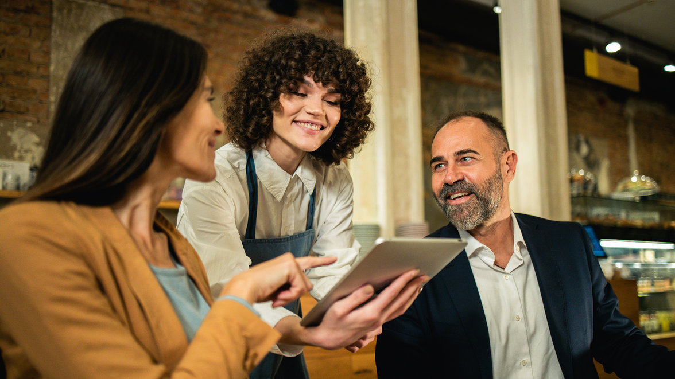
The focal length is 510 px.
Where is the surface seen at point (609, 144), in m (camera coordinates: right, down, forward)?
(4.52, -0.75, 8.50)

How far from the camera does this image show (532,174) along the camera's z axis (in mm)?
4438

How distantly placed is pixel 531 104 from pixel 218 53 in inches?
117

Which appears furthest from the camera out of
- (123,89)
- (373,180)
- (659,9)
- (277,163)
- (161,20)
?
(659,9)

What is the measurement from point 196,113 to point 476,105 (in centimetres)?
659

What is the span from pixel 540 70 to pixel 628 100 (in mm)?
5490

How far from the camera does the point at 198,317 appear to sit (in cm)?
92

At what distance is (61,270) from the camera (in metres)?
0.70

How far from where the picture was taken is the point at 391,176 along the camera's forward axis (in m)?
3.90

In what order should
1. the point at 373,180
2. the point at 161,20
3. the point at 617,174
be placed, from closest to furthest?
the point at 373,180 → the point at 161,20 → the point at 617,174

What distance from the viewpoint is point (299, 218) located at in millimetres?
1781

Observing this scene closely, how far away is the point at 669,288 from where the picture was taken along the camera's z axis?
499cm

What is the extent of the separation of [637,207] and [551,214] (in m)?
1.59

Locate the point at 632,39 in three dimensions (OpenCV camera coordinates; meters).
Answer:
(4.22, -2.15, 7.32)

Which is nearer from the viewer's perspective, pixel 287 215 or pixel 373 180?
pixel 287 215

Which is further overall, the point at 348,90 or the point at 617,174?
the point at 617,174

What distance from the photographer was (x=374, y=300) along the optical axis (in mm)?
1091

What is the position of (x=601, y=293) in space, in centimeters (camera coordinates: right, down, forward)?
(92, 36, 179)

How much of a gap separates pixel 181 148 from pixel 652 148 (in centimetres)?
1012

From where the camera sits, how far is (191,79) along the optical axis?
918mm

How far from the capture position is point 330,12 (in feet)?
19.1

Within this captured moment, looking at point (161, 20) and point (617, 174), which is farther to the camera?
point (617, 174)

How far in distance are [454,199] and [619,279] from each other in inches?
84.4
